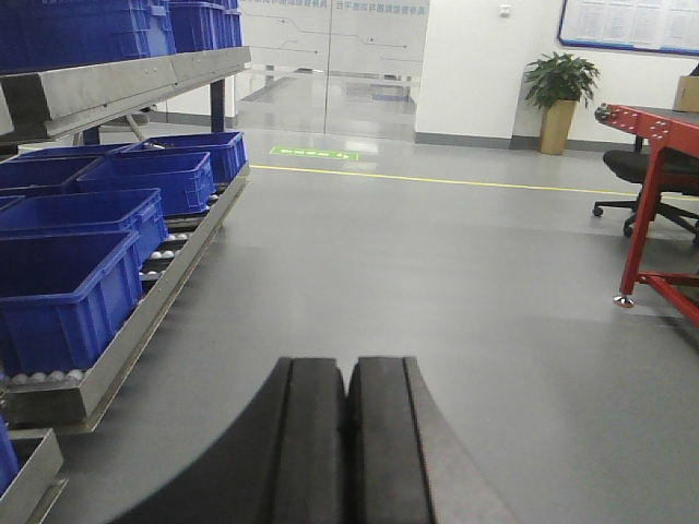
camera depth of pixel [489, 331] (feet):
6.6
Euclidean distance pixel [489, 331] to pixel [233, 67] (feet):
4.7
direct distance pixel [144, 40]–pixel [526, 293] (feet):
5.8
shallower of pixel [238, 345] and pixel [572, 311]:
pixel [238, 345]
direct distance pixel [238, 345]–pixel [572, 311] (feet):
4.4
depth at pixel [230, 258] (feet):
8.1
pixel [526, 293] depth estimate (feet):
7.7
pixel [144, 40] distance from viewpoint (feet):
4.6
